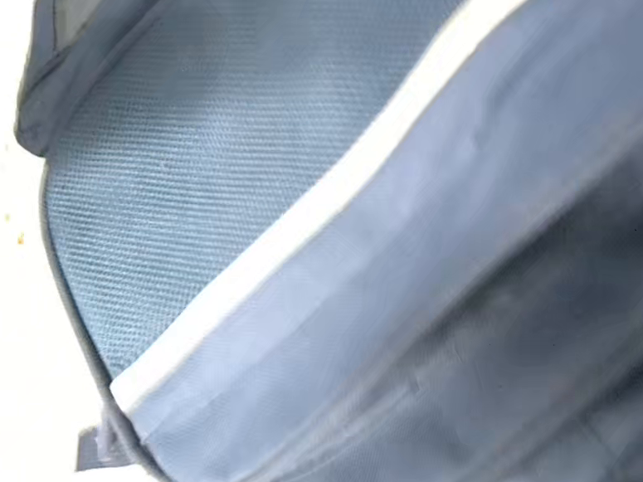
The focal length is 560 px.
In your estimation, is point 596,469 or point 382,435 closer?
point 596,469

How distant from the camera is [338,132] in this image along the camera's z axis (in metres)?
0.165

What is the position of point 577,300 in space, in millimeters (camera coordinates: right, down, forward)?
(65, 14, 132)

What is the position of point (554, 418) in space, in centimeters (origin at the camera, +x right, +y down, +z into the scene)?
(5.9, 4.2, 13.4)

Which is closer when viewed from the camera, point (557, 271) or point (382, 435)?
point (557, 271)

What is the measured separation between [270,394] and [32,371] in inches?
13.62

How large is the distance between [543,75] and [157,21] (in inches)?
6.18

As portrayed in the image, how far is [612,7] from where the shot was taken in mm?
123

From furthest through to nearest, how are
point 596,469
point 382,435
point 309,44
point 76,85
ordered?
point 76,85
point 309,44
point 382,435
point 596,469

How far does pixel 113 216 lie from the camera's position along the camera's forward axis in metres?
0.218

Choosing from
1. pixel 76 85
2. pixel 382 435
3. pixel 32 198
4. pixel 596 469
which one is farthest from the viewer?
pixel 32 198

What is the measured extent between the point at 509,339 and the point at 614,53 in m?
0.072

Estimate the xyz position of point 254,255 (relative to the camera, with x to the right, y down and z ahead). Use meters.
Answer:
(-0.019, 0.004, 0.178)

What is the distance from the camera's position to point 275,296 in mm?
173

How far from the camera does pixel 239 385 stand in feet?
0.587

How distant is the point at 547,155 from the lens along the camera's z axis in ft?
0.423

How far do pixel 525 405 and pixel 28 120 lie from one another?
23.2 cm

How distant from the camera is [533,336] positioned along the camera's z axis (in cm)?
13.7

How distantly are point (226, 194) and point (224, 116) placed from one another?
0.025 m

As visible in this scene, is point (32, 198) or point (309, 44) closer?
point (309, 44)

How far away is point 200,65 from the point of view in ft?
0.682

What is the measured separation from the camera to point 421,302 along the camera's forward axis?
0.147 meters

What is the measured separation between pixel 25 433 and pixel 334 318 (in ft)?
1.201
